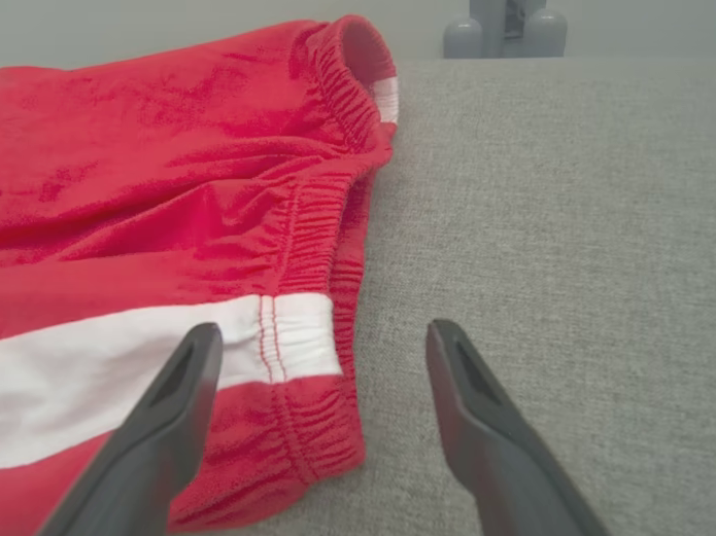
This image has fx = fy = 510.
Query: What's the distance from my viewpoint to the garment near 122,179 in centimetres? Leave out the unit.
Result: 18.4
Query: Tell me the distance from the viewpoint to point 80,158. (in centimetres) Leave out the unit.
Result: 19.2
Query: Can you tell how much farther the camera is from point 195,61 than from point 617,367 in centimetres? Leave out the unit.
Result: 8.8
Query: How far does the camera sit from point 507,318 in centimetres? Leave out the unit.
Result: 15.5
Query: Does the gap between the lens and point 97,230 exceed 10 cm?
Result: yes
